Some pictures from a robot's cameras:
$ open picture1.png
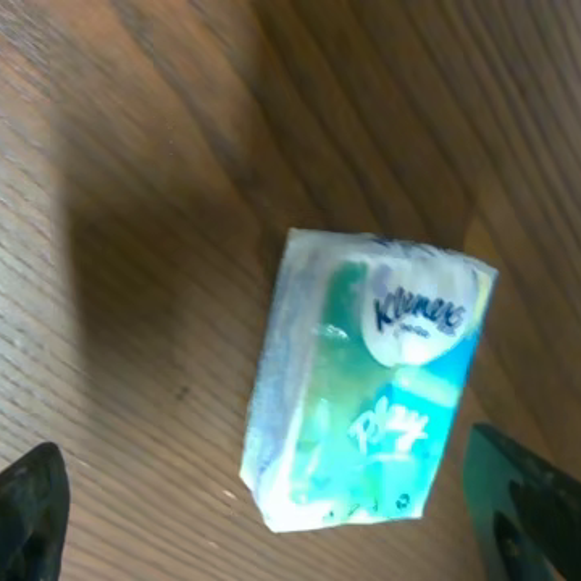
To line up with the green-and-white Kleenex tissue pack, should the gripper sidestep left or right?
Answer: right
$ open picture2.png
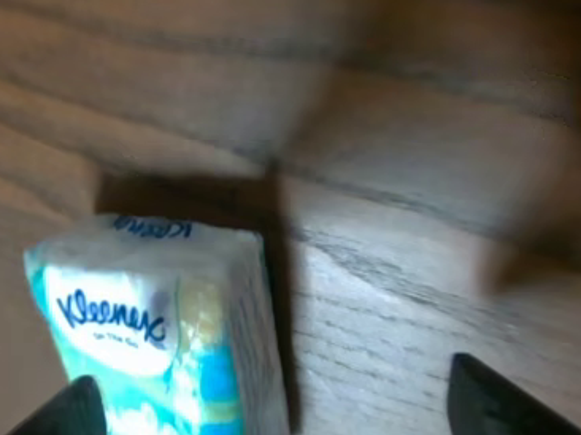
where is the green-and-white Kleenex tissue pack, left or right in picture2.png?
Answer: left
